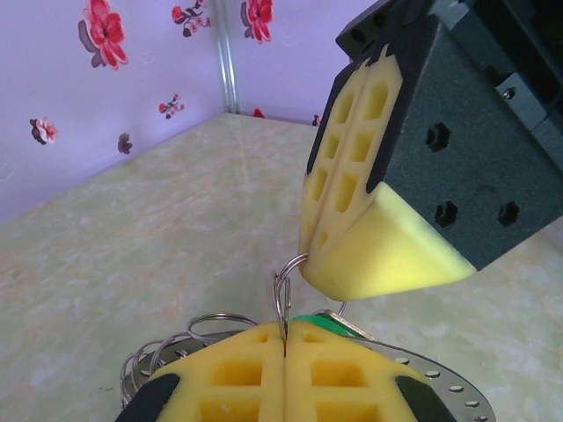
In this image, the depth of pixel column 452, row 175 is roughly 0.075m.
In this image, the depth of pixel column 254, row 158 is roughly 0.637m.
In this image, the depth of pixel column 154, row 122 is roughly 0.728m.
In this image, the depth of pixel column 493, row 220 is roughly 0.080m.
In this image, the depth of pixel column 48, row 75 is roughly 0.540m.
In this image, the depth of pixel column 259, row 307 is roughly 0.348m.
